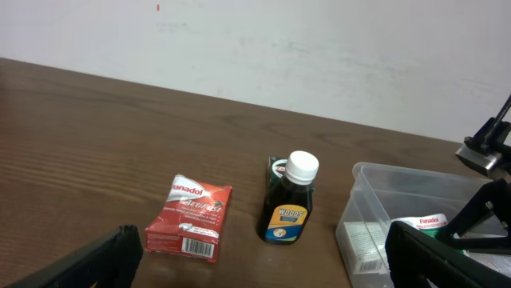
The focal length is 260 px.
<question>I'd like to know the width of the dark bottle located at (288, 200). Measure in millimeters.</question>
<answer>Maybe 47 mm.</answer>
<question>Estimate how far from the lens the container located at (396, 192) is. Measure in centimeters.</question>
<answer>Roughly 31.0 cm from the viewpoint.</answer>
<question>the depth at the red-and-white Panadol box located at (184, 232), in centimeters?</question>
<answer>That's 24.5 cm.</answer>
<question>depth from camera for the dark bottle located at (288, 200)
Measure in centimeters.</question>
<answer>It's roughly 25.8 cm from the lens.</answer>
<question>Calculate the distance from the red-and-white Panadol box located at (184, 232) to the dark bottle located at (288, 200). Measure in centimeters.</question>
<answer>Approximately 10.5 cm.</answer>
